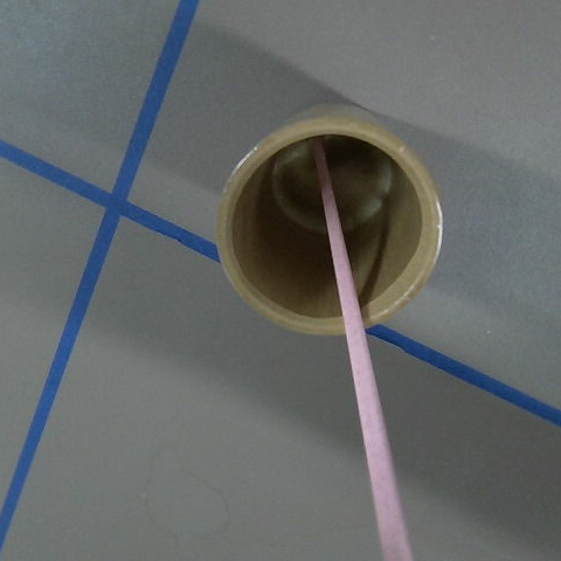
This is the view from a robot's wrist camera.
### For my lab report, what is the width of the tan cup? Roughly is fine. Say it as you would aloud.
Eight centimetres.

